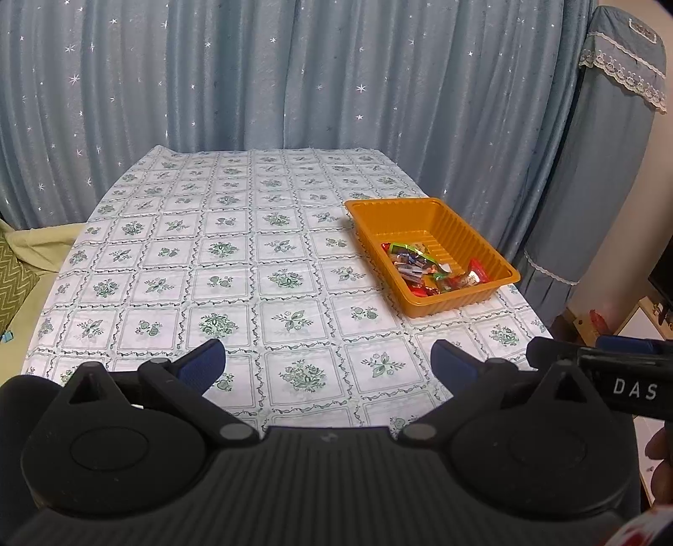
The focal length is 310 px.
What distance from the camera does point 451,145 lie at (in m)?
1.062

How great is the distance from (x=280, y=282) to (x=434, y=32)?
40.47 inches

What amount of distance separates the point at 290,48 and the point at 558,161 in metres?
1.209

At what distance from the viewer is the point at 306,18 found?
712 millimetres

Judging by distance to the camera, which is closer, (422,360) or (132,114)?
(422,360)

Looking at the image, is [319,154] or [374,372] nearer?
[374,372]

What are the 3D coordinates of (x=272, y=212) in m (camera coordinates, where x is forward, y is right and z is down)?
(0.627, -0.113, -0.108)

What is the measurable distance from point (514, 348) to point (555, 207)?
1.085m

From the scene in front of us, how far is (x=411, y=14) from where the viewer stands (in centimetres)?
78.7

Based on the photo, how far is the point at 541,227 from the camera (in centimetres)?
122.1

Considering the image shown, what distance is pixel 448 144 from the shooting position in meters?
1.070

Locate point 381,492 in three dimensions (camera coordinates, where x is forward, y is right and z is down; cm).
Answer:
(4.3, 0.9, 3.9)

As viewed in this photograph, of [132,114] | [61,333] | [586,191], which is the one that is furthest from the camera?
[586,191]

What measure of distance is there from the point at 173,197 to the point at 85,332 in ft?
1.296

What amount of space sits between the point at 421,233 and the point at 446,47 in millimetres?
795

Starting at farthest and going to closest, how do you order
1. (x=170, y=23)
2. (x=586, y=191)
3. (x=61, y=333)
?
(x=586, y=191) > (x=170, y=23) > (x=61, y=333)

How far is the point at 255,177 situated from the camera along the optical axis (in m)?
0.757

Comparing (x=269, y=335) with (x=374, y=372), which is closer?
(x=374, y=372)

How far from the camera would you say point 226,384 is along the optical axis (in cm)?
32.8

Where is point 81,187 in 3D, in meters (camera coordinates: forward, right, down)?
(0.849, -0.889, -0.285)

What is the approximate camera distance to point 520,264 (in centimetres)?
137.1

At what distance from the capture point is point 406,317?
0.436 meters

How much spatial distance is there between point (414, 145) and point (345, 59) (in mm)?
440
